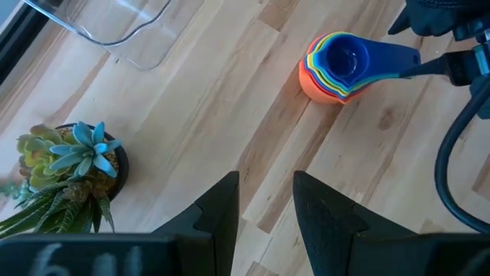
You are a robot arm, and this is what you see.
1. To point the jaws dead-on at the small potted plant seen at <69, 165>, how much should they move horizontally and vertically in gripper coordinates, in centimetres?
left by 18.8 centimetres / down by 5.3 centimetres
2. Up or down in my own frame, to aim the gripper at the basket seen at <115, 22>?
up
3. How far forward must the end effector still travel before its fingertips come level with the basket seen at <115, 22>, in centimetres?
28.0 centimetres
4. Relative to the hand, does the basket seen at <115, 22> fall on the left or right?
left
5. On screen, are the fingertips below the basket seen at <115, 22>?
yes
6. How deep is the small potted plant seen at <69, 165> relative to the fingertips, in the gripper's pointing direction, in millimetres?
126 millimetres
